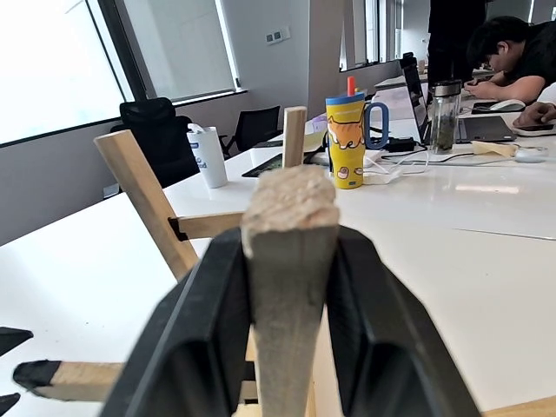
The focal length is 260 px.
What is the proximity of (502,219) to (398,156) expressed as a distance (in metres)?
0.40

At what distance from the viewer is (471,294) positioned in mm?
304

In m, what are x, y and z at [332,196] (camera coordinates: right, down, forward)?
(0.014, -0.007, 0.078)

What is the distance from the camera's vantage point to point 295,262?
69 millimetres

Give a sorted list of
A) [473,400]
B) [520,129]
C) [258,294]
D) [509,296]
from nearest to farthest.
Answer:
[473,400]
[258,294]
[509,296]
[520,129]

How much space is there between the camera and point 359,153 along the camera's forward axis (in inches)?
23.55

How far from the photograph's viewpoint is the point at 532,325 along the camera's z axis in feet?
0.84

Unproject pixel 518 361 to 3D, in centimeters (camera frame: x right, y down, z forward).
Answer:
(20.7, 12.4, 23.1)

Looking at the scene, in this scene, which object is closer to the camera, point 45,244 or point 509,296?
point 509,296

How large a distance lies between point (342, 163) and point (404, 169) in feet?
0.61

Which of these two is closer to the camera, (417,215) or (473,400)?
(473,400)

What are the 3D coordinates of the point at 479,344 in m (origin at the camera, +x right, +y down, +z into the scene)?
(0.186, 0.117, 0.252)

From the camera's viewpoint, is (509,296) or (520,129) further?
(520,129)

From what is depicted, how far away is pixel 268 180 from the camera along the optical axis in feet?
0.29

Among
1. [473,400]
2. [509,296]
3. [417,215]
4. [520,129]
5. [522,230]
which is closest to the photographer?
[473,400]

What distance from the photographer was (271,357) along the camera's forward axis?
0.302ft

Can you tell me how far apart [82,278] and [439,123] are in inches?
35.19

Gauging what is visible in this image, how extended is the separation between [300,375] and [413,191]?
55.5 cm

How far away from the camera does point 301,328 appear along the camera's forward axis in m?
0.08

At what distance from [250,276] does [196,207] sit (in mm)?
660

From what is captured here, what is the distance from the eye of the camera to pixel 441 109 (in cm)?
70.1

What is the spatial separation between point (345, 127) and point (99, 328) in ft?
1.82

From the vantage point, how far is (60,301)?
1.384 ft
